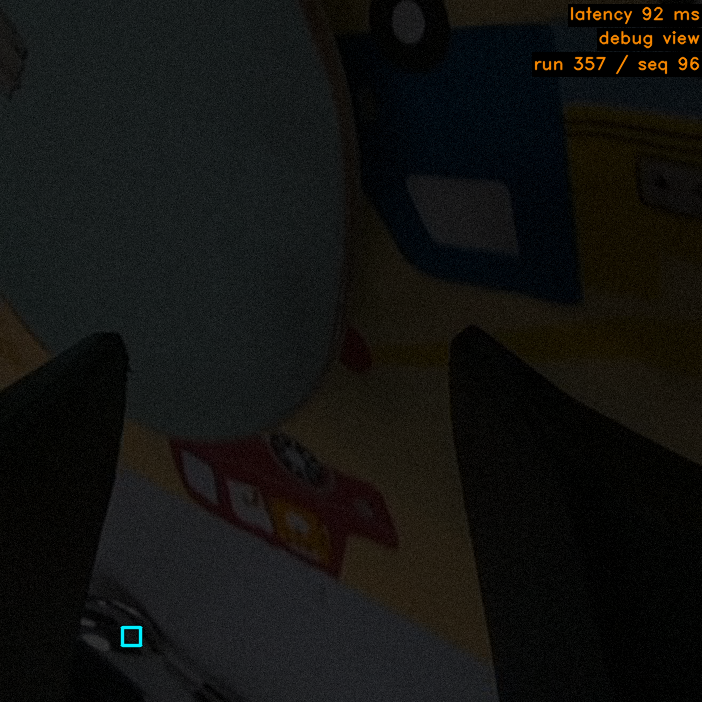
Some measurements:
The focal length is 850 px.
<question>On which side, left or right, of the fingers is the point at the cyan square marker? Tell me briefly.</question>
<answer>Left!</answer>
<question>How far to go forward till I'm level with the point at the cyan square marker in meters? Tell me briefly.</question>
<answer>0.030m forward.</answer>
